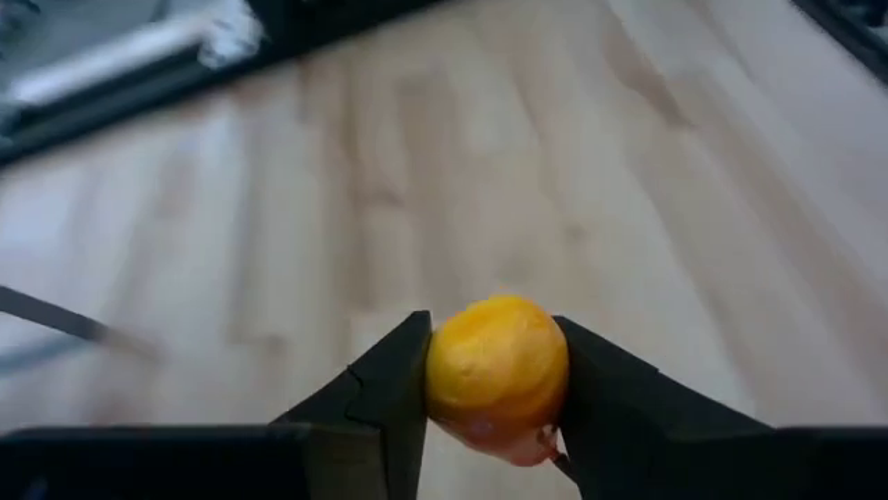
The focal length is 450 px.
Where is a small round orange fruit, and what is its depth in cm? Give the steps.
Position in the image: (498, 367)
Opposite edges: (487, 453), (506, 295)
Span in pixels = sqrt((506 - 487)^2 + (453 - 295)^2) = 159 px
Physical span: about 3.0 cm
Distance = focal length * physical span / span in pixels = 450 * 3.0 / 159 = 8.5 cm
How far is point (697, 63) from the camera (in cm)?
28.6
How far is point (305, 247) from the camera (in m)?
0.297
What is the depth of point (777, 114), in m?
0.251
